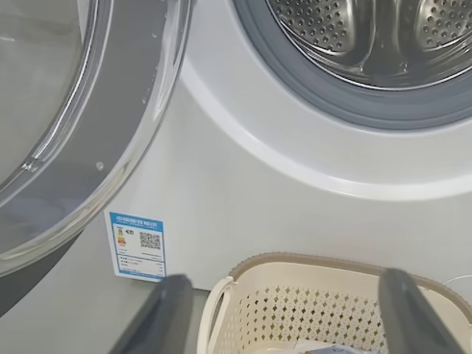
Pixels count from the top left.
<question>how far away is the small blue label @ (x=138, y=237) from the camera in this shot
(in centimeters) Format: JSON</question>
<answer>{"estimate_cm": 57.9}</answer>
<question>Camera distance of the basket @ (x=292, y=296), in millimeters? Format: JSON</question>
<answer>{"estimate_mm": 573}</answer>
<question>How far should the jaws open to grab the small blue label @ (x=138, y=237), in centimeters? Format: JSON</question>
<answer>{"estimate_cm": 6.9}</answer>
